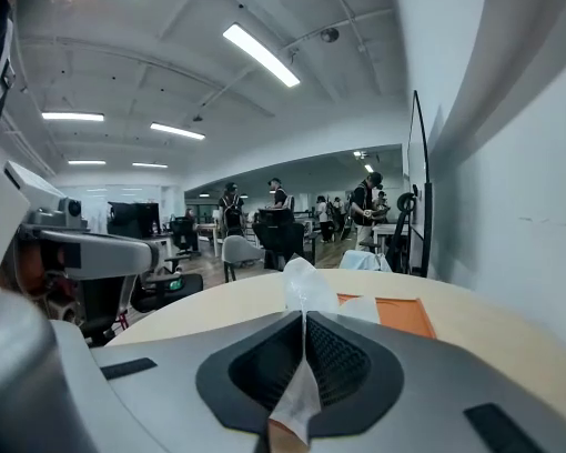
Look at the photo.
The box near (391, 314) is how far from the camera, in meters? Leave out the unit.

0.25

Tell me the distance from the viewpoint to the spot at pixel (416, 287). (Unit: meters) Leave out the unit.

0.46

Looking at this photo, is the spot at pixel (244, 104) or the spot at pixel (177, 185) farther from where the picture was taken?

spot at pixel (177, 185)

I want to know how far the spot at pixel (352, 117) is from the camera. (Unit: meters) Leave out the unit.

2.74

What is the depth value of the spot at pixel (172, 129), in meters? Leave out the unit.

3.10

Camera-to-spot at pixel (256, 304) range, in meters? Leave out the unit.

0.47

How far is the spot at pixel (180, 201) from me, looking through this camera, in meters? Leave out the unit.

6.71

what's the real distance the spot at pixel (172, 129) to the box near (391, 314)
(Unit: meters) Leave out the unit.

4.50

